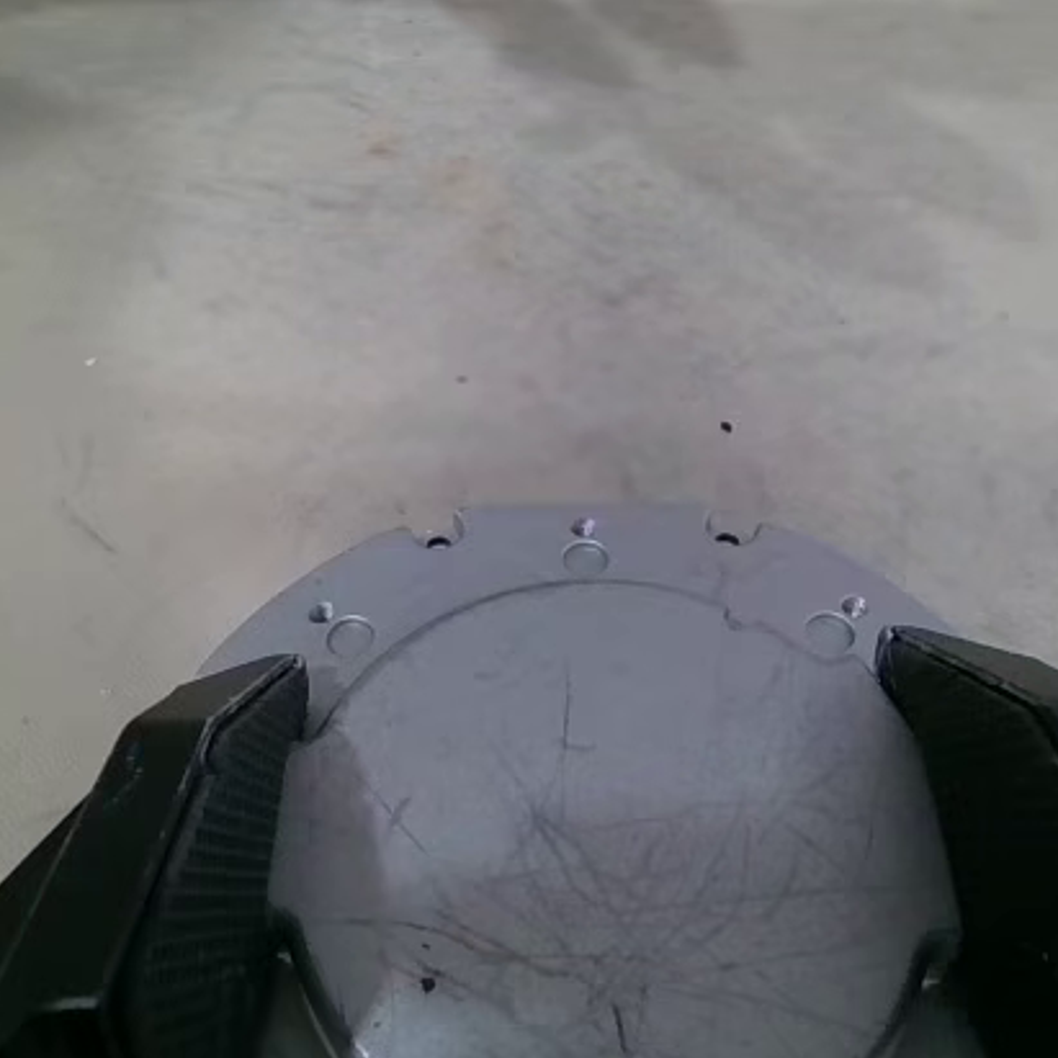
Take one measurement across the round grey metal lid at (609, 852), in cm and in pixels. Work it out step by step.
Actual span: about 5.9 cm
Opposite edges: (274, 873), (934, 832)
Span in the image = sqrt((934 - 274)^2 + (873 - 832)^2) = 661 px
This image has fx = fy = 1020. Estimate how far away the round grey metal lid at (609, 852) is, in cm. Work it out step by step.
Depth = focal length * actual span / span in the image = 1020 * 5.9 / 661 = 9.1 cm
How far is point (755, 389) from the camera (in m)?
0.17
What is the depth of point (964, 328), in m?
0.18
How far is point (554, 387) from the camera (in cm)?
17.0
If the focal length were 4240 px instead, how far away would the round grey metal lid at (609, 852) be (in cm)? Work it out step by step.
Depth = focal length * actual span / span in the image = 4240 * 5.9 / 661 = 37.8 cm
